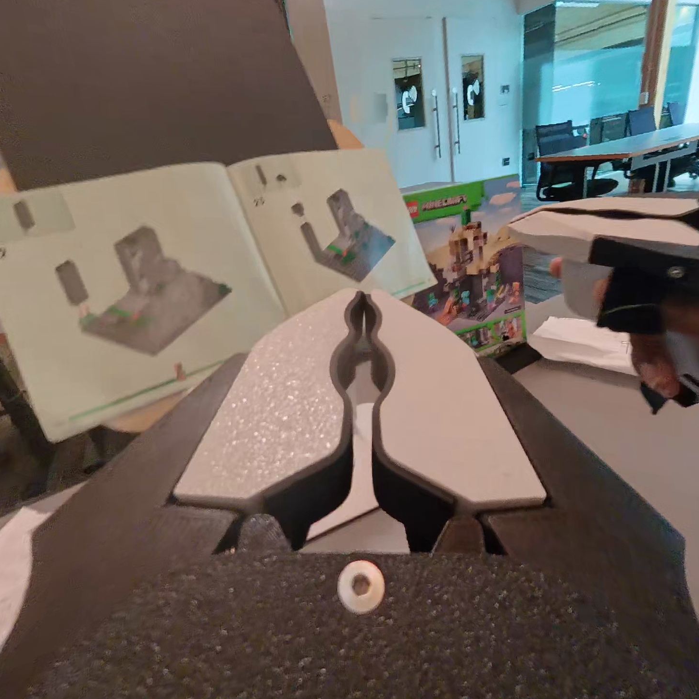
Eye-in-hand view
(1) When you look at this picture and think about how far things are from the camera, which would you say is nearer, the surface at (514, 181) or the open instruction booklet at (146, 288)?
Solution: The open instruction booklet at (146, 288).
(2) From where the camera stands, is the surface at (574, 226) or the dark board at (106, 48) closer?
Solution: The surface at (574, 226).
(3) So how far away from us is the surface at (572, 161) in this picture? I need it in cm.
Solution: ~294.4 centimeters.
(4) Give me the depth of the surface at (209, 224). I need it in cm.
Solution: ~33.3 centimeters.
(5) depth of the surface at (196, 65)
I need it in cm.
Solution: ~35.3 centimeters.
